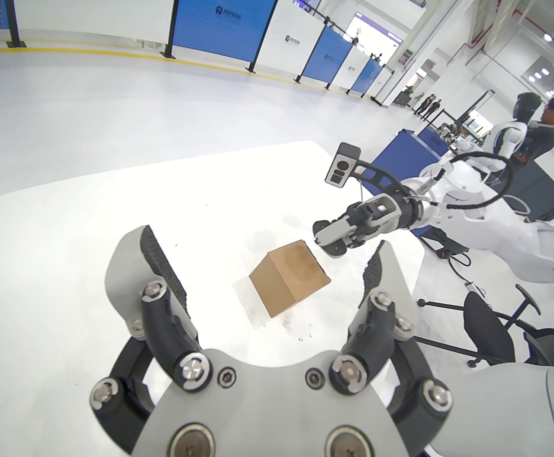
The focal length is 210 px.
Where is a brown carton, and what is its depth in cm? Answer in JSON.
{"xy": [289, 273], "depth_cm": 30.2}
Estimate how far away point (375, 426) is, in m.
0.05
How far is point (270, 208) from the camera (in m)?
0.49
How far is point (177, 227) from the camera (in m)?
0.35
